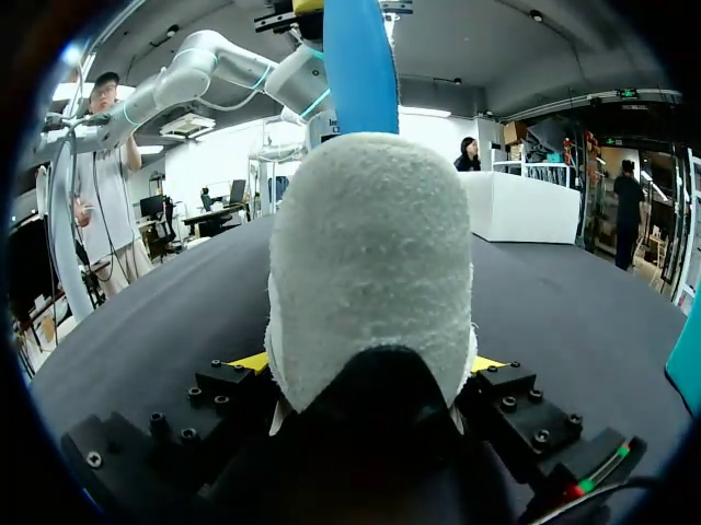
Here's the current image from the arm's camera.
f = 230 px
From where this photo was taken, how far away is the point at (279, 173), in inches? About 145.0 inches
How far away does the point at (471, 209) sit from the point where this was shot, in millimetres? About 476 millimetres
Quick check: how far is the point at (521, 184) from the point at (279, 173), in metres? About 4.119 metres
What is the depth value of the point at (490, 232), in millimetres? About 408 millimetres
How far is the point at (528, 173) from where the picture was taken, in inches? About 113.6 inches
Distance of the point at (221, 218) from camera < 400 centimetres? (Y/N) Y
